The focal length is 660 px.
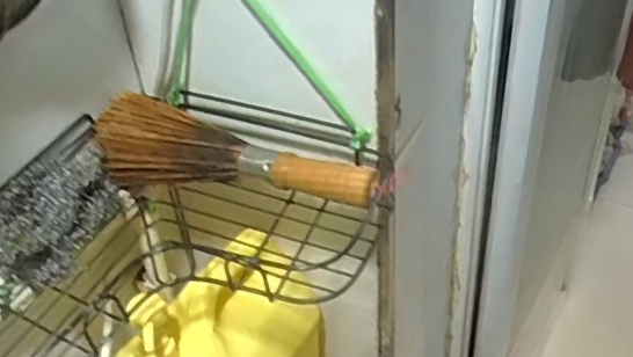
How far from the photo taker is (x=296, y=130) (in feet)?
1.76

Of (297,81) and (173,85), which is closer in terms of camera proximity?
(297,81)

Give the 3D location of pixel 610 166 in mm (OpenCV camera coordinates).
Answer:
(951, -39, 2125)

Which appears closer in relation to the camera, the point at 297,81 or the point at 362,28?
the point at 362,28

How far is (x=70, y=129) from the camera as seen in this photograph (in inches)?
21.40

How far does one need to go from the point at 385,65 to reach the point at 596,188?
1.90 m

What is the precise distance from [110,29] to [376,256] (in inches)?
12.03

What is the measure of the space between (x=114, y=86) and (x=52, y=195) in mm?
122

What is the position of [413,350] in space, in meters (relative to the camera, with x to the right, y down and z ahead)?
(0.166, 0.296, 1.128)

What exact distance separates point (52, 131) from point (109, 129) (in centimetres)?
4.4

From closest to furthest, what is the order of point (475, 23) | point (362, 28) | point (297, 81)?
1. point (362, 28)
2. point (297, 81)
3. point (475, 23)

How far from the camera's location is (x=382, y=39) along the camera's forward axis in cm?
45.3

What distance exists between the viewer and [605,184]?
214.2 centimetres

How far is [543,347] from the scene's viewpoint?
1566mm

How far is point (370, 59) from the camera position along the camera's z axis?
46.5cm

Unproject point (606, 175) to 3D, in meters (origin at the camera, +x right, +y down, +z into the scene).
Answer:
(0.939, -0.009, 2.124)

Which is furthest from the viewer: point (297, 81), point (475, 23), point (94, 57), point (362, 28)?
point (475, 23)

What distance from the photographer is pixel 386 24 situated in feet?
1.47

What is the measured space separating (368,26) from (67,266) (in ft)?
0.92

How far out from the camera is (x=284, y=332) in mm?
599

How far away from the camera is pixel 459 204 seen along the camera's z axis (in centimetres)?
79.5

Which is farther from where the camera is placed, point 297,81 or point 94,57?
point 94,57

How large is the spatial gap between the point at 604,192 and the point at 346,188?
6.260ft
